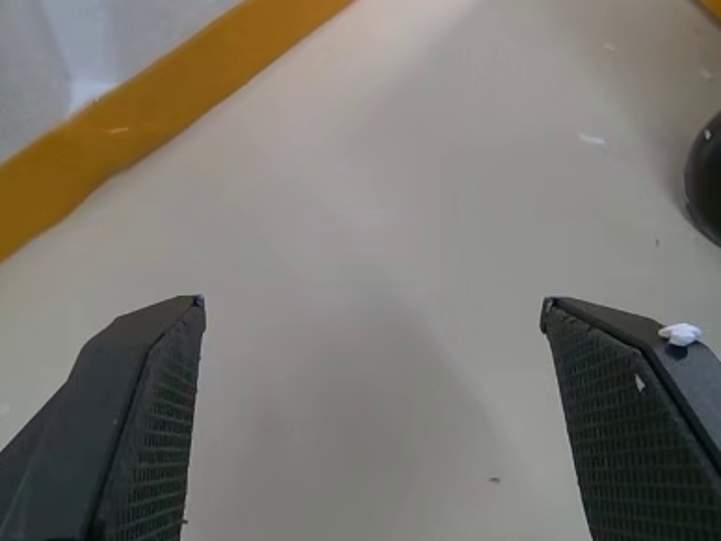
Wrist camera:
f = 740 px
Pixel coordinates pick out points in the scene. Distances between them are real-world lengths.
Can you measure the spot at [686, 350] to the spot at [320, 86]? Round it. 0.22m
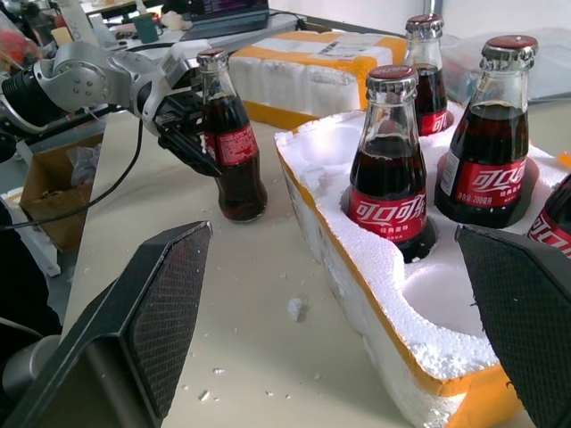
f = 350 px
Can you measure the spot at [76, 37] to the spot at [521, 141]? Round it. 1.46m
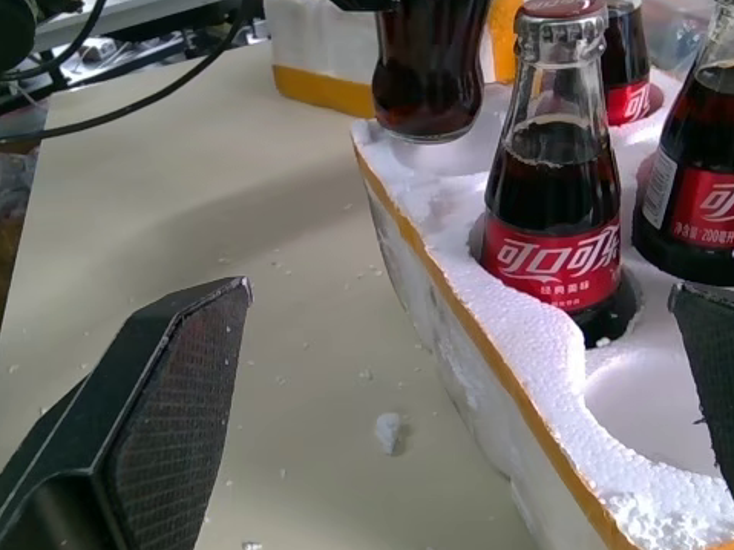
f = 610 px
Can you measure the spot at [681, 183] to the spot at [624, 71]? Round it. 0.08m
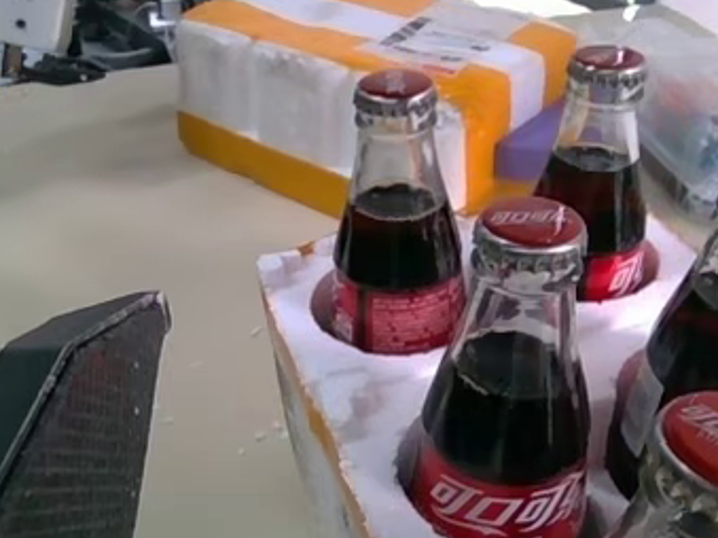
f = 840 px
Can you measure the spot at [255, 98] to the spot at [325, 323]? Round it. 0.27m
